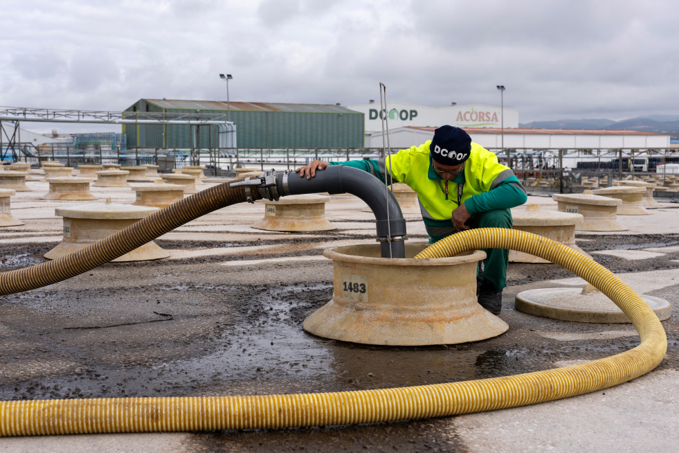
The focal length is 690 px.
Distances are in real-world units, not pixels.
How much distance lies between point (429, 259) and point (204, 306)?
6.95 ft

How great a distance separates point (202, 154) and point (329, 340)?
42463 mm

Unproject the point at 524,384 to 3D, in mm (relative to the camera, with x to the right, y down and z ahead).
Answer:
(891, 759, 3322)

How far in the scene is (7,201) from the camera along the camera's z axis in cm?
1161

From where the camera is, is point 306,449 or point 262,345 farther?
point 262,345

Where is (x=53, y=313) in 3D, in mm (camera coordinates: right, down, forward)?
(-2174, 661, 5242)

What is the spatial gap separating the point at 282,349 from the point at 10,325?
204cm

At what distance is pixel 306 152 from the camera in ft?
137

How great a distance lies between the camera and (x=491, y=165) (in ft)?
16.1

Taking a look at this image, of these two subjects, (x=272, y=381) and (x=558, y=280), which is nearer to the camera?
(x=272, y=381)

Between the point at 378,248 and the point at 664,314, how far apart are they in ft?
6.96

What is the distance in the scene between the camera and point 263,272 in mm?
7195

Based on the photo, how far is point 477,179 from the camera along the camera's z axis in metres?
4.91

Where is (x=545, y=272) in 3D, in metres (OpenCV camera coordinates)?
(2.20, 0.49, 7.36)

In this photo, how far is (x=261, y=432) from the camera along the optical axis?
118 inches

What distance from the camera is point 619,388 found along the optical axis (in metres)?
3.56

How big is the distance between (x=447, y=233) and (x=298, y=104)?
2210 inches

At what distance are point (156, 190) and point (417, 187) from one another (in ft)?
27.7

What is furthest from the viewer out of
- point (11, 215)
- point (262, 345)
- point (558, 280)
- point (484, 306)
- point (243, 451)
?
point (11, 215)

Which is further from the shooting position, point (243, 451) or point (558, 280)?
point (558, 280)

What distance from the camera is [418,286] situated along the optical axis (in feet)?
14.5

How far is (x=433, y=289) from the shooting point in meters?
4.46

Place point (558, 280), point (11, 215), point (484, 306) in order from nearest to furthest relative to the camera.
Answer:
point (484, 306) < point (558, 280) < point (11, 215)
